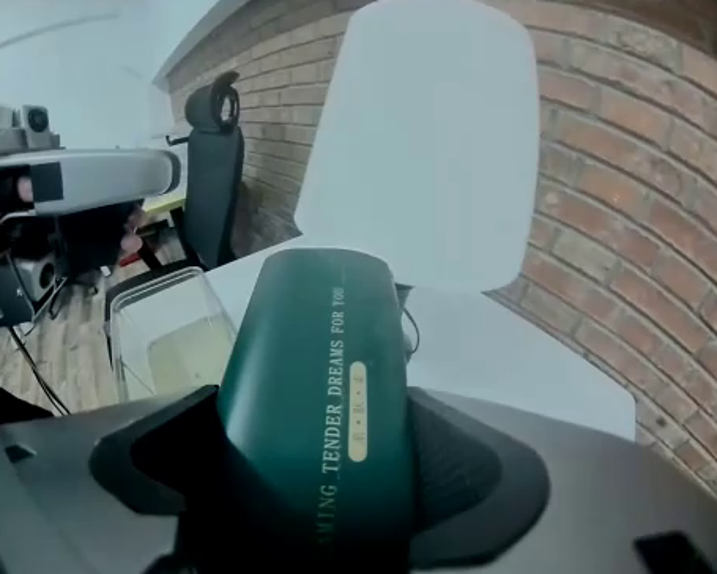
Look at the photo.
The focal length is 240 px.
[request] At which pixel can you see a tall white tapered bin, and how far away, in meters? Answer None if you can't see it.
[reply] (435, 131), 0.120 meters
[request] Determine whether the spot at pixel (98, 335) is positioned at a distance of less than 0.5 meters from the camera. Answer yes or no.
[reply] No
